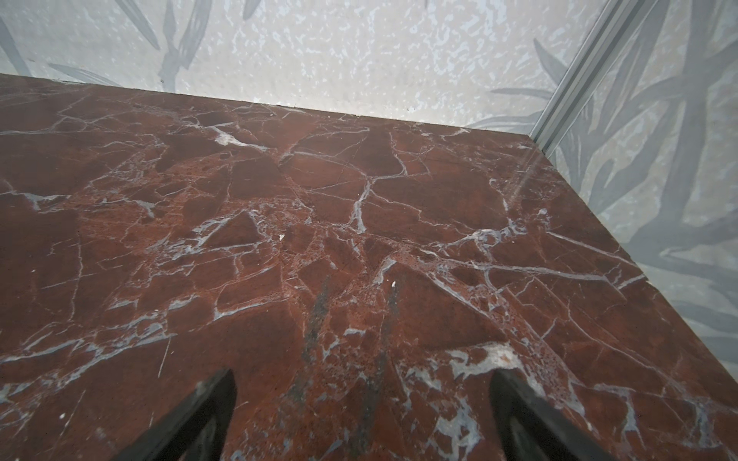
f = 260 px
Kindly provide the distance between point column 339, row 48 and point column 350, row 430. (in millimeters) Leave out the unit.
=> 419
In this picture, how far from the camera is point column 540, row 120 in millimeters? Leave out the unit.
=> 428
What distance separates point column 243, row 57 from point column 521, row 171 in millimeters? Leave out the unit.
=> 417
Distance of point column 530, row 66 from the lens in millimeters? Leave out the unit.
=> 385
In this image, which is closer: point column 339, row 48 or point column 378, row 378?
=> point column 378, row 378
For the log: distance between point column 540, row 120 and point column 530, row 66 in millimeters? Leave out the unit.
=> 84
